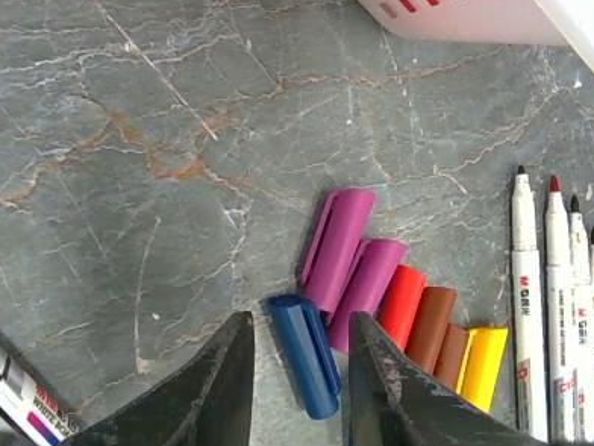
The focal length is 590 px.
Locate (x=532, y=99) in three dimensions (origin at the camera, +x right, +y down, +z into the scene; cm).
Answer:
(9.3, -4.9, 23.4)

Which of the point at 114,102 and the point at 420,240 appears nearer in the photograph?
the point at 114,102

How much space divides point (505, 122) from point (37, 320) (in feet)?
0.586

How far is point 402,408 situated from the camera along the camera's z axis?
0.085 metres

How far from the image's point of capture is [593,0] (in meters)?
0.102

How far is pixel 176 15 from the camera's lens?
0.591 feet

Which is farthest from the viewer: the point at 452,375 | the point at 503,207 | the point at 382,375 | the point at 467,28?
the point at 503,207

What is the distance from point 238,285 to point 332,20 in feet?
0.306

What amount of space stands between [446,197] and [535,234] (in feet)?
0.149

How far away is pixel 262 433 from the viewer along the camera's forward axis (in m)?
0.189

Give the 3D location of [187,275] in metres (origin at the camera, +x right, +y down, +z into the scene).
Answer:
(-0.033, 0.016, 0.181)

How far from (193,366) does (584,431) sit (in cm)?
19.6

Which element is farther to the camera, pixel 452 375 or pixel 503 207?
pixel 503 207

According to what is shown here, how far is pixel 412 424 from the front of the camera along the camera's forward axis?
7.9 cm

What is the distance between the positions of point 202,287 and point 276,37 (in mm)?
83

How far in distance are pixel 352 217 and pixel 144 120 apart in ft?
0.230

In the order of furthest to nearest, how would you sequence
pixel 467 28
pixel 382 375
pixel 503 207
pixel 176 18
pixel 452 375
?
pixel 503 207 > pixel 452 375 > pixel 176 18 > pixel 467 28 > pixel 382 375

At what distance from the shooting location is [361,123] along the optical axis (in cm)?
20.4

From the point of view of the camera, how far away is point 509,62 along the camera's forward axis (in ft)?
0.751

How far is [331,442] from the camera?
0.653ft

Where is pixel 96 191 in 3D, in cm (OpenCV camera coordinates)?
(-5.7, -0.9, 17.1)

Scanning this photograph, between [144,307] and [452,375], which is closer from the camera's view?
[144,307]

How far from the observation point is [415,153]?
0.212 m
